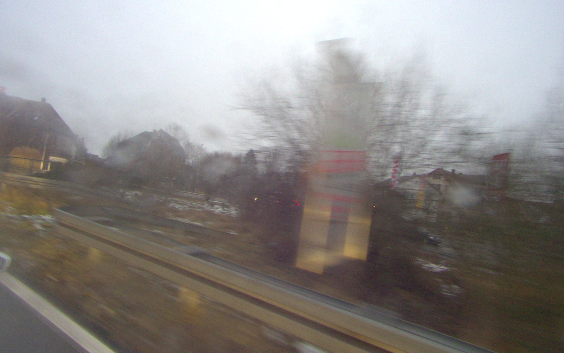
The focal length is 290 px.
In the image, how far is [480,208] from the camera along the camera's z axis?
367cm

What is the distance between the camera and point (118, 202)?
1035 centimetres

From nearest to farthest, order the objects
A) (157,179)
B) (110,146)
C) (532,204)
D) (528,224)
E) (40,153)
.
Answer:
1. (528,224)
2. (532,204)
3. (157,179)
4. (40,153)
5. (110,146)

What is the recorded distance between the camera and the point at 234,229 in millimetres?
10196

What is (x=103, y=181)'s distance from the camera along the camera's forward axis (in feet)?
47.4

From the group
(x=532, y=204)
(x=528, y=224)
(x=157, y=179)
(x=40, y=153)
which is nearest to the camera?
(x=528, y=224)

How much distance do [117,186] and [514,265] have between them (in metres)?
16.4

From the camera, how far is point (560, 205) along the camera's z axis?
3.28m

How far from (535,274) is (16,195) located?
10894mm

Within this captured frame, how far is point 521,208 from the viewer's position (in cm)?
310

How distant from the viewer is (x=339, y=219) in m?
3.34

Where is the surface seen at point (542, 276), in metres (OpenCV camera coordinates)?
(2.59, 0.89, 2.89)

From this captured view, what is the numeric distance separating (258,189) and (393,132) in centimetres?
335

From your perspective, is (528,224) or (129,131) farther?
(129,131)

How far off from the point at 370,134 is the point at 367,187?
2.10 ft

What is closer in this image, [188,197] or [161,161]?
[161,161]

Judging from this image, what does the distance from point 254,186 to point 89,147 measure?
90.5ft

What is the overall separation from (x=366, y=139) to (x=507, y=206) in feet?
5.57

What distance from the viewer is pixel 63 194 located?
29.2 ft

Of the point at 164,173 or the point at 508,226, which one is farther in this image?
the point at 164,173

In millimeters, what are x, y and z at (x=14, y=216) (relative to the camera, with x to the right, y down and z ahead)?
(-6361, 738, 6853)

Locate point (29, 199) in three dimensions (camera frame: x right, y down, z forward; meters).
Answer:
(-6.88, 0.39, 7.86)

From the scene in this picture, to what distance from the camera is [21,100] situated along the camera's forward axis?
39.5ft
